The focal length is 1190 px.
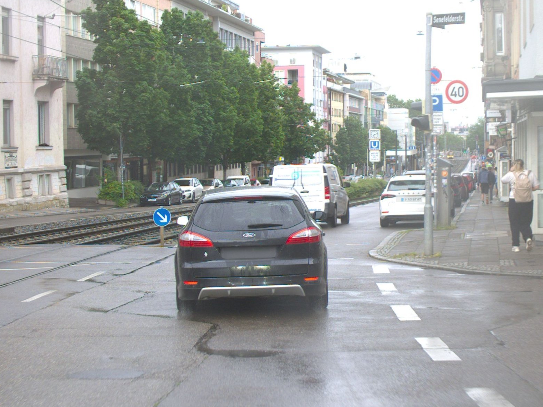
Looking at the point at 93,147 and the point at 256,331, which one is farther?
the point at 93,147

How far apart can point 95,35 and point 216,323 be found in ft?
218

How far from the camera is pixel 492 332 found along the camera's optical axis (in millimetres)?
12079

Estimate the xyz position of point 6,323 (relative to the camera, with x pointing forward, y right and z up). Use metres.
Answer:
(13.58, -3.04, -1.36)

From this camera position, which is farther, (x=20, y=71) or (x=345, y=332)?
(x=20, y=71)

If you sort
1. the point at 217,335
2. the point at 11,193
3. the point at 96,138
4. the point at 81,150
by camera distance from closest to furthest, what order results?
the point at 217,335 < the point at 11,193 < the point at 96,138 < the point at 81,150

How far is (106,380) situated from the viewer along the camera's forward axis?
947cm

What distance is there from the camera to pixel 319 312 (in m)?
13.9

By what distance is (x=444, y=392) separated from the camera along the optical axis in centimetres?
883

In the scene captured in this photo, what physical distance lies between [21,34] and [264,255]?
45.7m

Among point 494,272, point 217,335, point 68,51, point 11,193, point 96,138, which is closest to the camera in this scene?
point 217,335

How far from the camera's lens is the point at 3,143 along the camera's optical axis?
54061 mm

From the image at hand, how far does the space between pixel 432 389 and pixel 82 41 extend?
2647 inches

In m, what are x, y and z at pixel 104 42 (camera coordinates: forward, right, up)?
(78.28, -11.00, 10.59)

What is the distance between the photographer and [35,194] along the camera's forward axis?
188 feet

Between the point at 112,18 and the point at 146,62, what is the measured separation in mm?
3407

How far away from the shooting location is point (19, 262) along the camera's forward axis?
72.2ft

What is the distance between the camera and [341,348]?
1126 centimetres

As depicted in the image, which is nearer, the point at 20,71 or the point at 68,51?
the point at 20,71

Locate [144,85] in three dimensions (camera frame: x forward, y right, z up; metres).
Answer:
(69.76, -7.46, 6.93)

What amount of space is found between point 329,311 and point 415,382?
4082 mm

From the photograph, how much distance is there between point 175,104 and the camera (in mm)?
71993

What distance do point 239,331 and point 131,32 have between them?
58768mm
